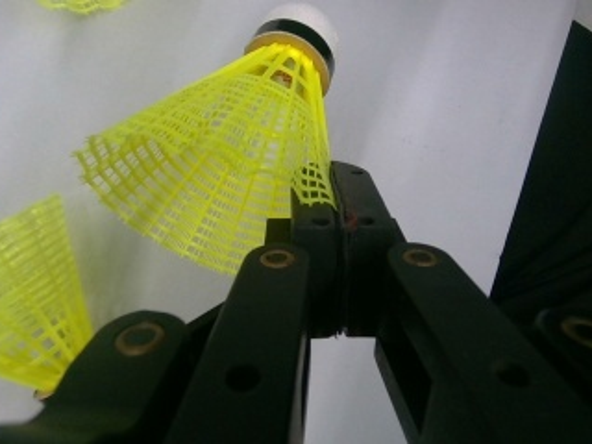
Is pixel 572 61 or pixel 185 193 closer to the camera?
pixel 185 193

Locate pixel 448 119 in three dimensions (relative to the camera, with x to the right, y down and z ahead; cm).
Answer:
(7.1, -4.8, 18.4)

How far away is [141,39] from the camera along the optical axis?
0.556ft

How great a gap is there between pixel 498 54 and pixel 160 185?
0.168 m

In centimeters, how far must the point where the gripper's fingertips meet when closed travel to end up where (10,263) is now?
9.8

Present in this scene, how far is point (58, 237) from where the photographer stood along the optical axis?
141mm

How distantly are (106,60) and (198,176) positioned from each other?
0.093 meters

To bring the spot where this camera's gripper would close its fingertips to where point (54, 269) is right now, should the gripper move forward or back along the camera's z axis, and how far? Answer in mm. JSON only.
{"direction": "forward", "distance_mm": 29}

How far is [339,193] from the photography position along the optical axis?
0.349 ft

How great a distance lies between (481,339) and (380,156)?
0.133 m

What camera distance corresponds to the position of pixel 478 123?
0.186m

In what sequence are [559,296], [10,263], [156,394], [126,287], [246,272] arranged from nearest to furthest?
[156,394]
[246,272]
[10,263]
[126,287]
[559,296]

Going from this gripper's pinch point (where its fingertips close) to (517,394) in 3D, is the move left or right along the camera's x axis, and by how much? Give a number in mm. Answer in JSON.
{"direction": "right", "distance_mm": 19}

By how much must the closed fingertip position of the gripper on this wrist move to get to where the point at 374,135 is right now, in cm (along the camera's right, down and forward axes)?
(2.8, -3.4, 7.3)

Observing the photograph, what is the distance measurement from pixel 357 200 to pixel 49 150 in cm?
13.5

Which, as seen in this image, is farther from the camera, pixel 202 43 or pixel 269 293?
pixel 202 43

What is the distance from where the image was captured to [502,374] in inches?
2.03

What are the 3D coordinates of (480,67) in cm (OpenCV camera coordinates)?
(8.7, -7.3, 18.6)

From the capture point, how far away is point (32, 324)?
0.130 meters

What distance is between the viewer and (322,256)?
0.287 ft

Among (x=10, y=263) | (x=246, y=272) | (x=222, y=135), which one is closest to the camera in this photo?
(x=246, y=272)

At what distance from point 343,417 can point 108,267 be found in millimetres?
120

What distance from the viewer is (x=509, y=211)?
187mm

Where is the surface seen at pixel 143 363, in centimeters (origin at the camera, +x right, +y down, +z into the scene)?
(-2.1, 2.0, 5.6)

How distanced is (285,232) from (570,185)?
0.741 ft

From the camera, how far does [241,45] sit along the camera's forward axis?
17.4 centimetres

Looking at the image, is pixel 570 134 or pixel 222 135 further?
pixel 570 134
